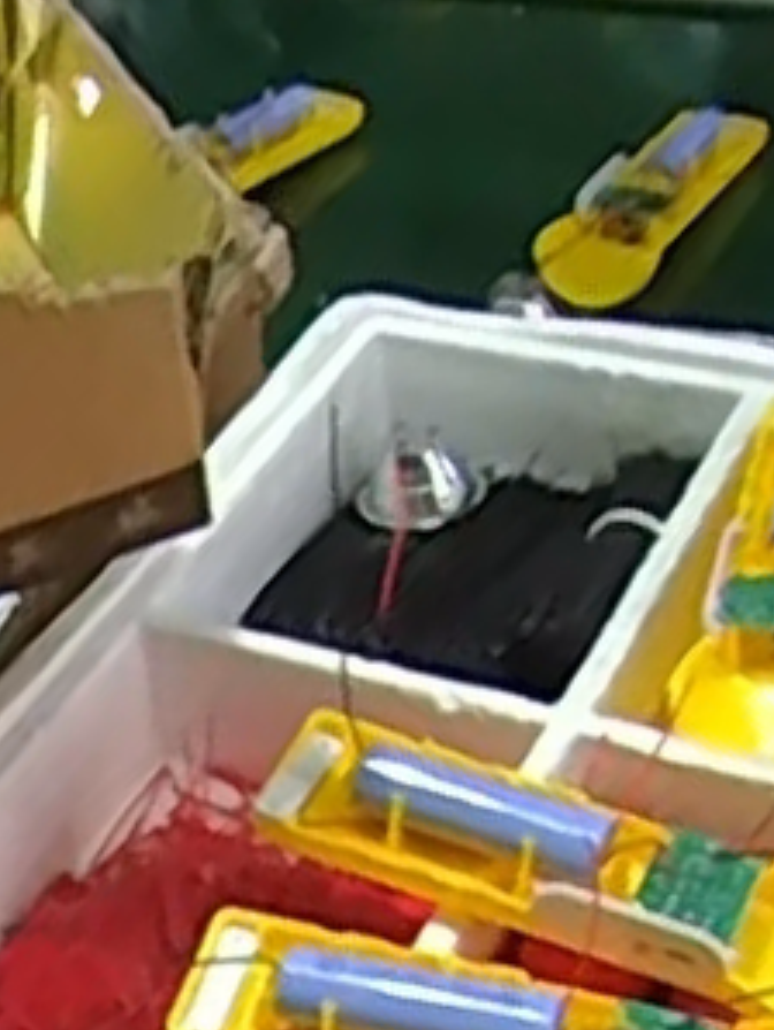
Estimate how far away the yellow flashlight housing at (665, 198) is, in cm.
94.5
